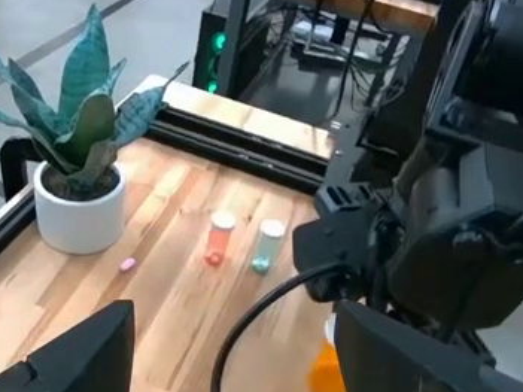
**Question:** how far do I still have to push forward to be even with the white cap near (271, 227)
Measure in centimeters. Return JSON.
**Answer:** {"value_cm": 42.8}

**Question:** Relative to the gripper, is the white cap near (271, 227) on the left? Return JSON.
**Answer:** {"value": false}

